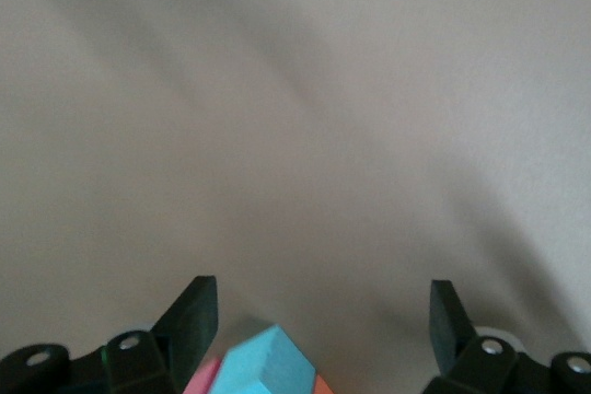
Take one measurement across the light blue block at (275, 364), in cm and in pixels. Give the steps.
Actual size ~ 7.8 cm
Endpoints: (221, 364), (311, 364)
Apparent size = 311 - 221 = 90 px
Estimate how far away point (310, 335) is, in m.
0.375
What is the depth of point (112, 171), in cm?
34.1
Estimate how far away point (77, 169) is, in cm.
34.2
